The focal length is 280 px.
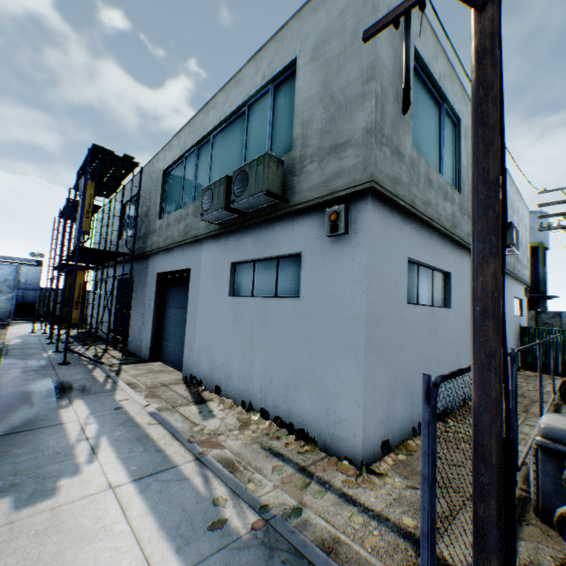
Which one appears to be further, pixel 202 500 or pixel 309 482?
pixel 309 482

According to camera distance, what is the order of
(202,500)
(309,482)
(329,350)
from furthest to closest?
(329,350), (309,482), (202,500)

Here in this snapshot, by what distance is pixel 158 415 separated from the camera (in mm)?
6711

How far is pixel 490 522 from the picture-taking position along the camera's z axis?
2.20 m

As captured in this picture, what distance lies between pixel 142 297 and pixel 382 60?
13.4 metres

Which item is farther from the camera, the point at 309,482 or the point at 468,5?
the point at 309,482

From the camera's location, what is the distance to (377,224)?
5.38 meters

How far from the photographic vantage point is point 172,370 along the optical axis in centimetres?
1105

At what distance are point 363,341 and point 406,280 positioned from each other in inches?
80.5

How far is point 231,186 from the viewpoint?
744 cm

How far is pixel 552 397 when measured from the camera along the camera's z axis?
372 inches

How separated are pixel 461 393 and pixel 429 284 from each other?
381 cm

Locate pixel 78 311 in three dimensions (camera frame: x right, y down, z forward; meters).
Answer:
(-8.33, 1.17, 11.51)

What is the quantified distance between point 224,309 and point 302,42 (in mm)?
7129

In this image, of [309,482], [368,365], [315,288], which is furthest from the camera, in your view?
[315,288]

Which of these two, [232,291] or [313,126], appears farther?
[232,291]

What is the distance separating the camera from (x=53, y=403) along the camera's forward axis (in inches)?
278

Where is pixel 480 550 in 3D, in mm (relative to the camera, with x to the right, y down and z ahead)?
(1554, 2103, 2225)

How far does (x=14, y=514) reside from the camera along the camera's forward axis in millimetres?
3475

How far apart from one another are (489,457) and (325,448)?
3684 millimetres

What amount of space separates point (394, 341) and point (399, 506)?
2.70 metres

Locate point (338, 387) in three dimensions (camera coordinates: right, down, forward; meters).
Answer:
(1.03, 1.96, 5.29)

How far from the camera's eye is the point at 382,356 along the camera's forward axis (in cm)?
538
